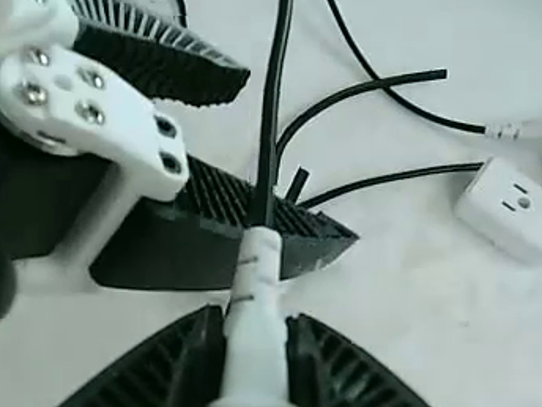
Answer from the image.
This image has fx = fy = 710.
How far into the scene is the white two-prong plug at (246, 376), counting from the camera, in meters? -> 0.120m
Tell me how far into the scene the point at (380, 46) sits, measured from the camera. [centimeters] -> 38.6cm
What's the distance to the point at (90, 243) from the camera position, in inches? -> 5.5in
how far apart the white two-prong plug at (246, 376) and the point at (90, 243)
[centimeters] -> 4.3cm
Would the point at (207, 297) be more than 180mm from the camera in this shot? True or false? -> true
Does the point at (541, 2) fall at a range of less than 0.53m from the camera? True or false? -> true
